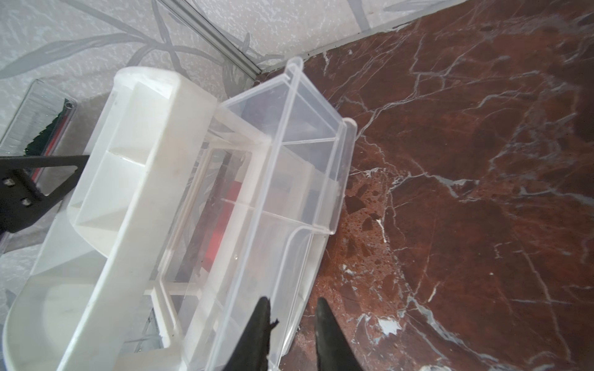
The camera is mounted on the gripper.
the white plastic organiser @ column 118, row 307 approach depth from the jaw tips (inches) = 1.2
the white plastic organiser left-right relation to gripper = left
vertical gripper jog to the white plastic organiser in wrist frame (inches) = down 1.8
